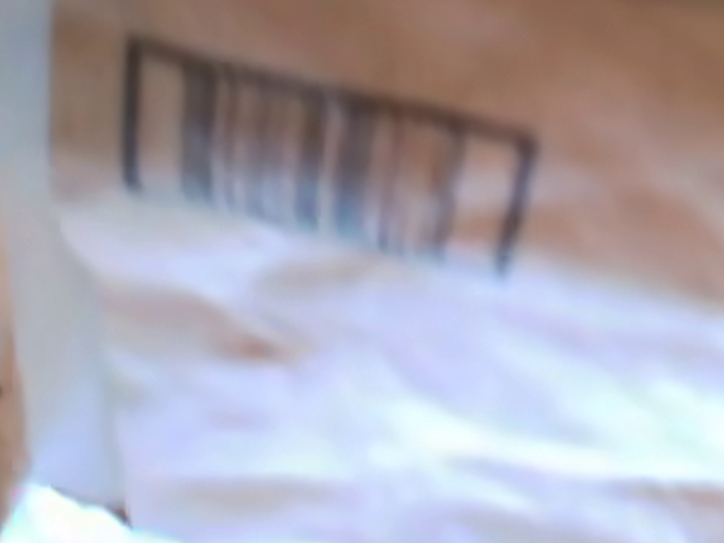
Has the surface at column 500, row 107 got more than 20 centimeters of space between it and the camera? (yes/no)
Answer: yes
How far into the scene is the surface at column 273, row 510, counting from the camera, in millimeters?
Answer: approx. 413 millimeters
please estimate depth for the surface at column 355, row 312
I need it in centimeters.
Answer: approx. 31.4 centimeters
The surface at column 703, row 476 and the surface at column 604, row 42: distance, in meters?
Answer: approx. 0.138 meters
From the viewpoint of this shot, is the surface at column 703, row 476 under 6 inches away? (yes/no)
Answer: no
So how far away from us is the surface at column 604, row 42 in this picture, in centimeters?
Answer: approx. 25.0 centimeters
